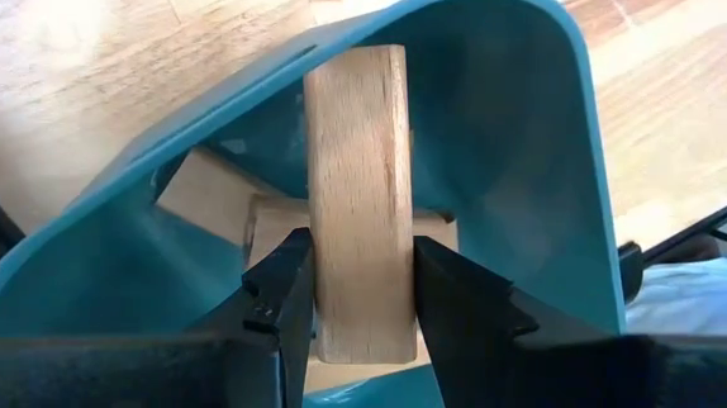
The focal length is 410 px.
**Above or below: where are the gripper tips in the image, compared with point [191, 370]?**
above

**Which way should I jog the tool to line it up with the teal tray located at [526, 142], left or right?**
right

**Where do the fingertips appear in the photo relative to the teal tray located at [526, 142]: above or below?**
below

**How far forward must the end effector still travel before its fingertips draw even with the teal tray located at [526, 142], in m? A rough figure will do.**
about 0.02 meters

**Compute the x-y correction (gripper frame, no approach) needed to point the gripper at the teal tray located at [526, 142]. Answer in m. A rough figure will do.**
right by 0.05 meters; up by 0.03 meters

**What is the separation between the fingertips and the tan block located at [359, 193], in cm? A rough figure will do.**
about 2 centimeters

